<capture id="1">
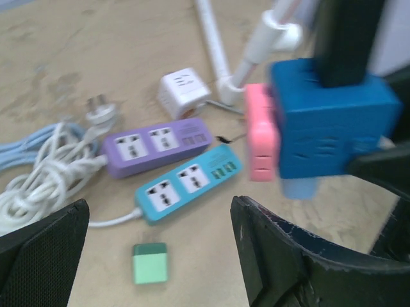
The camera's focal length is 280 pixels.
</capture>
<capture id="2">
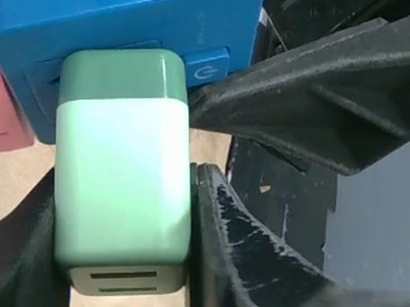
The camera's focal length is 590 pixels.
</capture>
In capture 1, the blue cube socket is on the right.
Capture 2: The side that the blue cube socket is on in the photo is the left.
